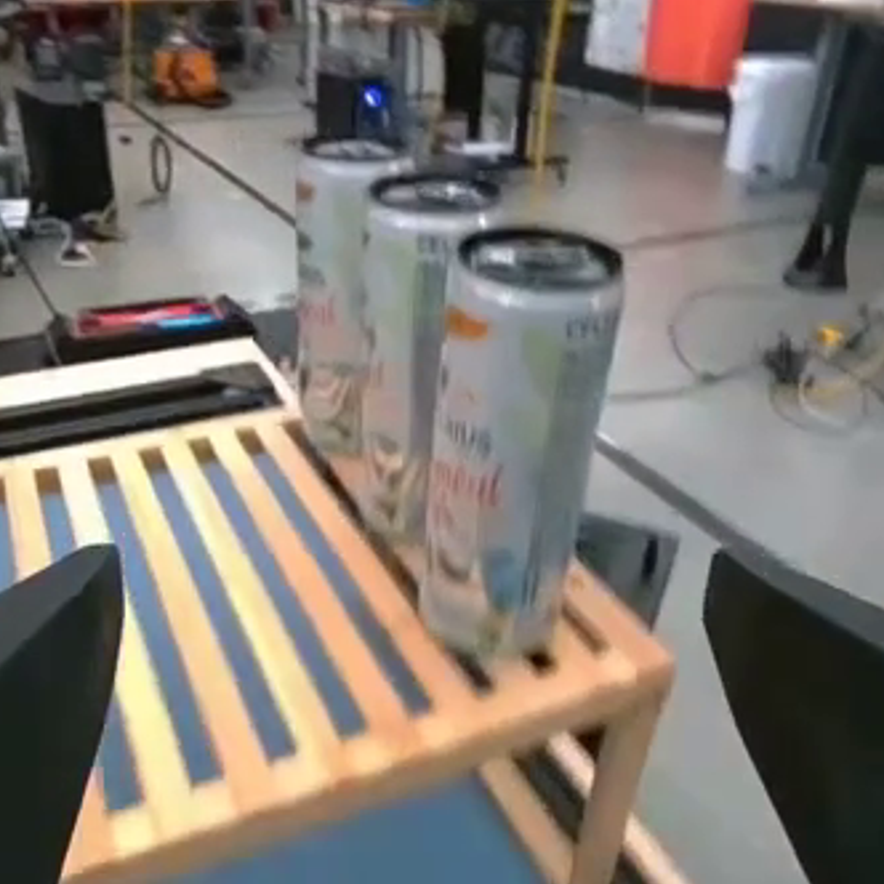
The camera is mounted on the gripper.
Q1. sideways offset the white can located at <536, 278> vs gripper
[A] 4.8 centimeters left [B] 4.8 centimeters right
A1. [B] 4.8 centimeters right

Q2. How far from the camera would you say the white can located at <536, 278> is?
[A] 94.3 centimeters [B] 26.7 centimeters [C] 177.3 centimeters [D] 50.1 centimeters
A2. [B] 26.7 centimeters

